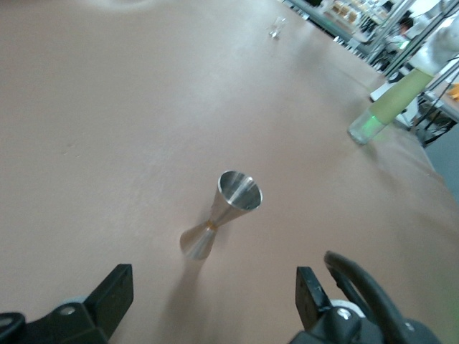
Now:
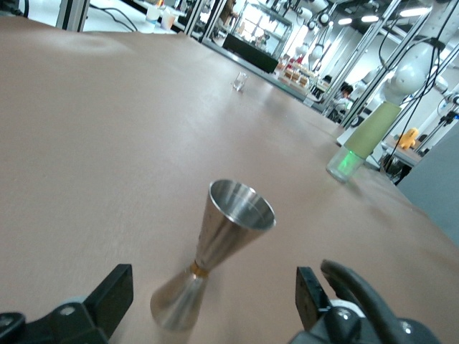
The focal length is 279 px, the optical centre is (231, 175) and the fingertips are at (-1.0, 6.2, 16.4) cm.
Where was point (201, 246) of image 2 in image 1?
[213, 212]
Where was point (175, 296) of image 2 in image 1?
[195, 239]
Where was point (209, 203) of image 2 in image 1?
[217, 190]
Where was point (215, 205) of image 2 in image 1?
[220, 191]
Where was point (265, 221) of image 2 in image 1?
[255, 202]
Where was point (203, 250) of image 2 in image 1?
[213, 214]
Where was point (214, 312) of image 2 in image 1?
[221, 250]
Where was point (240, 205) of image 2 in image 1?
[240, 188]
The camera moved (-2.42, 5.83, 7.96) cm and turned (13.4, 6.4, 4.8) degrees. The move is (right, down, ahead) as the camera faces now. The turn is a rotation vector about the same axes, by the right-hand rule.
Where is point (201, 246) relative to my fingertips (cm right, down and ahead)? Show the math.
Same point in image 1: (213, 212)
Lens distortion: small
Corrected for the turn = (213, 212) rotated by (-13.4, -6.4, -4.8) degrees = (185, 286)
Disparity in y = 286 − 246 = 40 px
Pixels from centre = 286 − 175 = 111 px
Depth = (focal length × move down − pixels from centre × move ahead) ÷ disparity = (279 × 5.83 − 111 × 7.96) ÷ 40 = (1626.57 − 883.56) ÷ 40 = 743.01 ÷ 40 = 18.6 cm
Right of the camera = (x − centre x) × depth ÷ focal length = (201 − 231) × 18.6 ÷ 279 = -2.0 cm
Down from the camera = (y − centre y) × depth ÷ focal length = (246 − 175) × 18.6 ÷ 279 = 4.7 cm
From the fingertips = (right, down, depth) − fingertips = (-2.0, 4.7, 18.6) − (-1.0, 6.2, 16.4) = (-1.0, -1.5, 2.2) cm
Would the fingertips close on that exact spot? no
